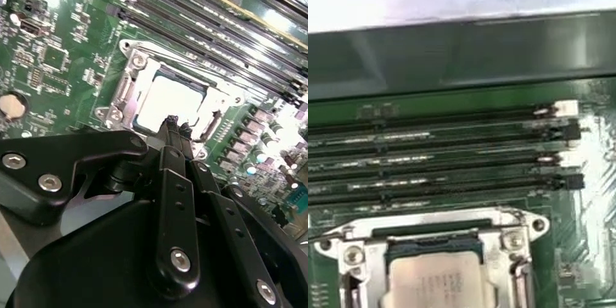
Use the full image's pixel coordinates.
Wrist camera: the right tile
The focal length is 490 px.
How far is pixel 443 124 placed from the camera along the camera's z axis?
21.2 centimetres

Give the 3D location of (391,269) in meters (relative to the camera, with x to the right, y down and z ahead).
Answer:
(-0.030, 0.049, 0.204)

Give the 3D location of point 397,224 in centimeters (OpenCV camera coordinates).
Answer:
(-2.8, 3.1, 21.1)

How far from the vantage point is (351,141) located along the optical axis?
20.9 cm

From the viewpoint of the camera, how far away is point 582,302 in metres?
0.22

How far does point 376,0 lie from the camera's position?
6.4 cm

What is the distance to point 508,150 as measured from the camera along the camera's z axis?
21.5cm

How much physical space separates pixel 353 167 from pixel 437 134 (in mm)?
40

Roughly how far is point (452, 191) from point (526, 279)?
0.05 m

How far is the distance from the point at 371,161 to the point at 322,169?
2.2cm

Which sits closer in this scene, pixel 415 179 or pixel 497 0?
pixel 497 0

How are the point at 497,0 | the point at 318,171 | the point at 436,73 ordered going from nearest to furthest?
1. the point at 497,0
2. the point at 436,73
3. the point at 318,171

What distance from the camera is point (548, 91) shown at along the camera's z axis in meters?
0.22

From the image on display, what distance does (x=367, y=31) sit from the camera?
66 millimetres

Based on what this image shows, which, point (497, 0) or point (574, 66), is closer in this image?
point (497, 0)

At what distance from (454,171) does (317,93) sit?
2.66 inches

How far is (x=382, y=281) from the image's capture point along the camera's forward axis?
0.673ft

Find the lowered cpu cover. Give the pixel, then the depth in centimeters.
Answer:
[358,297], 20.6 centimeters
